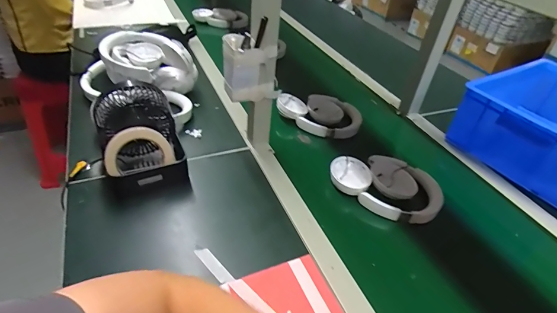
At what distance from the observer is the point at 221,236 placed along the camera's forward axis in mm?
583

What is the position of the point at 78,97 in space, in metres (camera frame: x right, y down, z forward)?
(-0.518, -0.153, 0.884)

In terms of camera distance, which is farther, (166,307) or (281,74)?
(281,74)

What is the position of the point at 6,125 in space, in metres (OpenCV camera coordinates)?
(-1.319, -0.148, 1.657)

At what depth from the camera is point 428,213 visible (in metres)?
0.615

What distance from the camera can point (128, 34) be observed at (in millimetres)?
806

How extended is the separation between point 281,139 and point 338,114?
0.160 meters

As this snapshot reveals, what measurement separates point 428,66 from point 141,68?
2.184 feet

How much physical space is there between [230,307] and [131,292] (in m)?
0.095

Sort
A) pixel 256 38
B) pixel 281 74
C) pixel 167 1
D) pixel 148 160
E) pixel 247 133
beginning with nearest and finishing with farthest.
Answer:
pixel 256 38
pixel 148 160
pixel 247 133
pixel 281 74
pixel 167 1

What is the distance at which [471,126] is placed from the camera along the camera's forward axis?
0.762 m

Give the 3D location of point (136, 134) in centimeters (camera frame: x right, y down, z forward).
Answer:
(-23.5, -3.7, 56.5)

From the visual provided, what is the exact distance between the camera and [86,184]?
60.0 cm

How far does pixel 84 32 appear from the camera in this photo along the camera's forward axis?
106.7 centimetres

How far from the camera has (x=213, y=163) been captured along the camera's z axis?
26.64 inches

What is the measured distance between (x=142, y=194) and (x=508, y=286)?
32.21 inches

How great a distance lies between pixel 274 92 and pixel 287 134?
23.6 cm

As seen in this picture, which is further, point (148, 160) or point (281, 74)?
point (281, 74)

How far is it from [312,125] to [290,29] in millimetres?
434

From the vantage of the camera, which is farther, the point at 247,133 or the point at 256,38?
the point at 247,133

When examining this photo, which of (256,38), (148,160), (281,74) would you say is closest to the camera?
(256,38)

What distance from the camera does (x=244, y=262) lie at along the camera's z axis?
0.590m

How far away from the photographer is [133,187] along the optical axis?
0.573 metres
